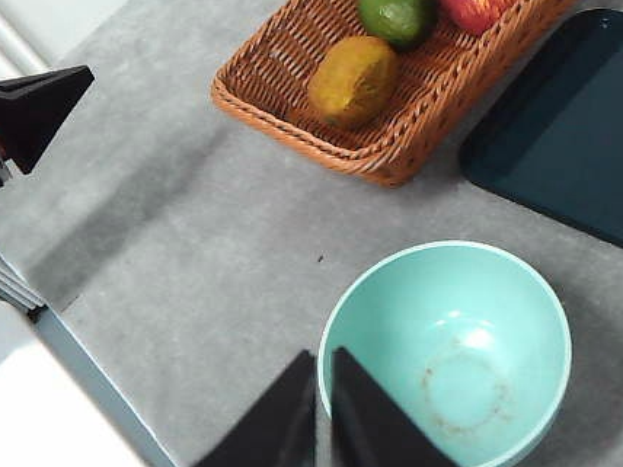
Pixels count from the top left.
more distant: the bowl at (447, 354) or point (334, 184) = point (334, 184)
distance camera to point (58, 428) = 0.451 meters
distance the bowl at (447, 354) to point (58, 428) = 0.268 meters
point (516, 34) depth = 0.414 meters
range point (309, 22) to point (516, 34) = 0.175 meters
